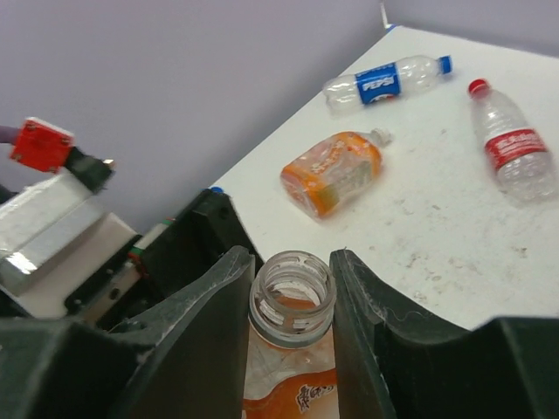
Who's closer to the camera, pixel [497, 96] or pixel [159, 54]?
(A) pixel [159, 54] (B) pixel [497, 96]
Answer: B
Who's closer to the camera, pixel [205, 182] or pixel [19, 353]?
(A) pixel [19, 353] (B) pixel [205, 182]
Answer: A
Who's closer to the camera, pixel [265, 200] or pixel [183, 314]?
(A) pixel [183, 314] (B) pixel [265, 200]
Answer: A
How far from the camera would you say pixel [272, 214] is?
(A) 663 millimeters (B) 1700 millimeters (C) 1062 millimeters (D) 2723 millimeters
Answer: A
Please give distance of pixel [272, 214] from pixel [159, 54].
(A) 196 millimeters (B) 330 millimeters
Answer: B
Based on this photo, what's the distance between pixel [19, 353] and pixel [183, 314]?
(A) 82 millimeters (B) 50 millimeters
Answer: B
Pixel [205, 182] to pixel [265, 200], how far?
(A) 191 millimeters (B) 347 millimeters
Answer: A
